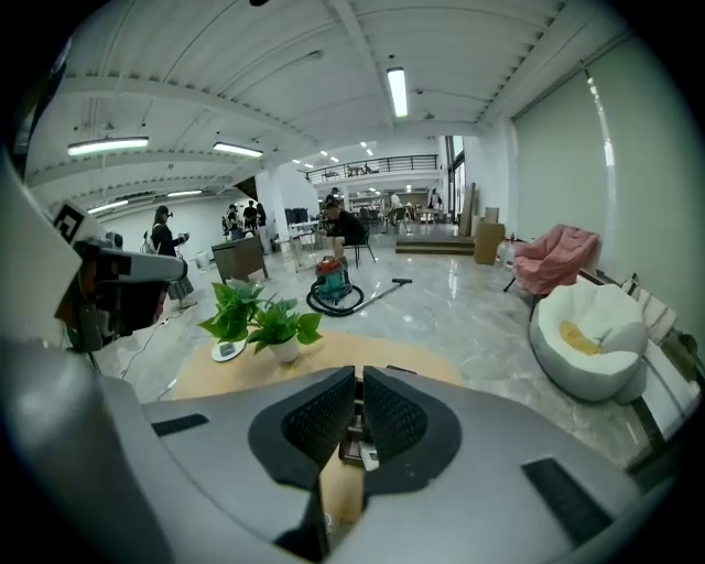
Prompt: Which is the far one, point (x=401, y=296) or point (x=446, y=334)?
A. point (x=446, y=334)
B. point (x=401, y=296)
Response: B. point (x=401, y=296)

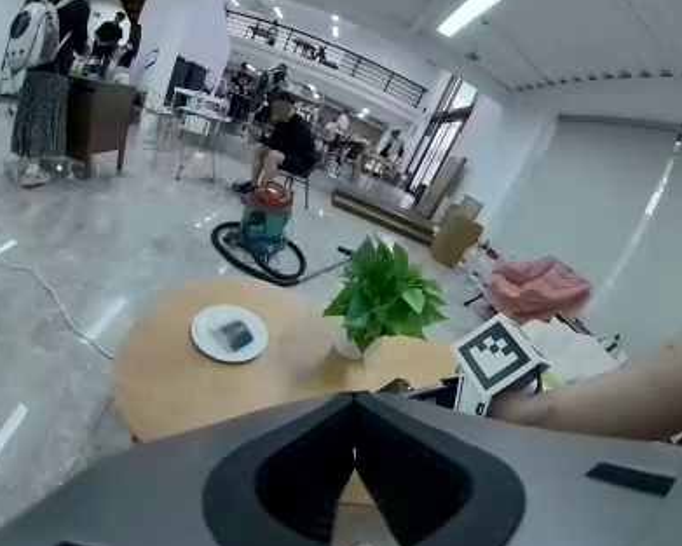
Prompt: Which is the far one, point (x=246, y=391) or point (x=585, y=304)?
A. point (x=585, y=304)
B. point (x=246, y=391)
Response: A. point (x=585, y=304)

